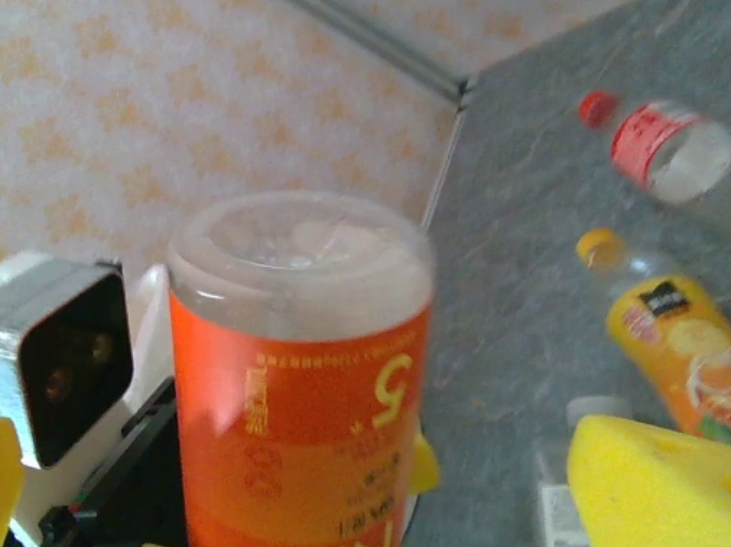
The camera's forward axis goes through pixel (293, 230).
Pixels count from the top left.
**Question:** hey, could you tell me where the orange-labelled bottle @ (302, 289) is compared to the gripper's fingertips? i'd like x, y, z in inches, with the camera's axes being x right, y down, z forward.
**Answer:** 0.1, -1.0, 0.4

